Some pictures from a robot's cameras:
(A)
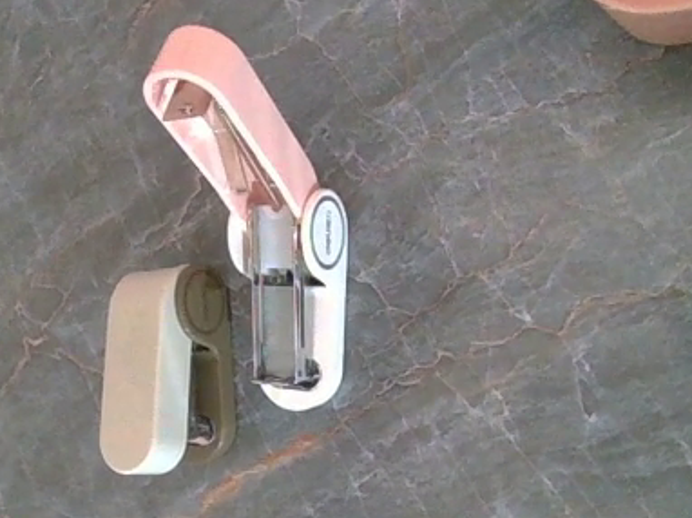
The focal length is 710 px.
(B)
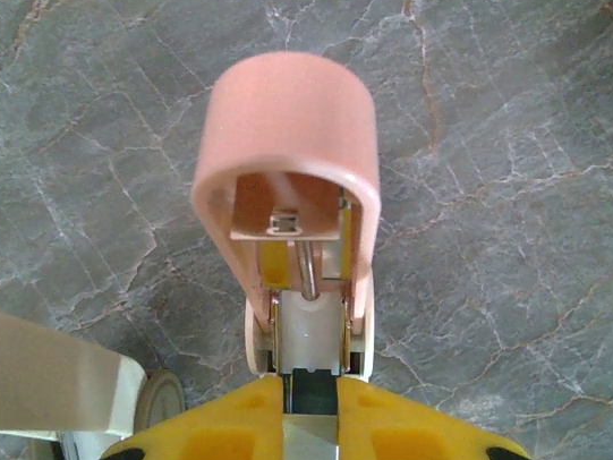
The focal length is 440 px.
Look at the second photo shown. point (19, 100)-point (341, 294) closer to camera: Point (341, 294)
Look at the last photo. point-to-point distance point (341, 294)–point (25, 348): 5.6 cm
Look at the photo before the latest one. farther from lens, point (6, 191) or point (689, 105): Point (6, 191)
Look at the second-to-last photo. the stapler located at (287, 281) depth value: 20.5 cm
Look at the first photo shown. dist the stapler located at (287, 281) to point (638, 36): 10.8 cm
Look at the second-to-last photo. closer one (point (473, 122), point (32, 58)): Point (473, 122)
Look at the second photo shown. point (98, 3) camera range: 11.5 cm
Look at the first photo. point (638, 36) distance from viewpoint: 17.6 cm
